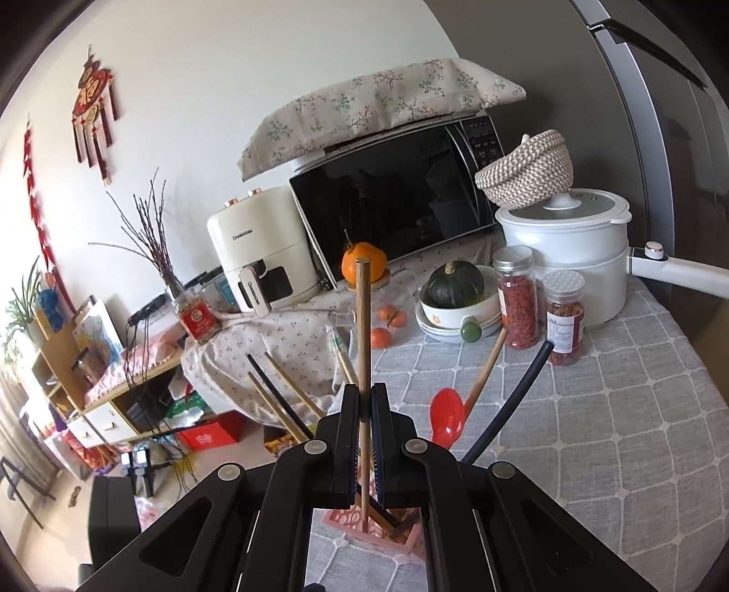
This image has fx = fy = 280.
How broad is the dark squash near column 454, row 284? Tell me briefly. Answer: Somewhere near 3.9in.
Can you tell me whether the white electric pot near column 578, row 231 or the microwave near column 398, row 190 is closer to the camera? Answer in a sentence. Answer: The white electric pot is in front.
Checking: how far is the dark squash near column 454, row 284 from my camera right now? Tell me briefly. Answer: Somewhere near 17.1in.
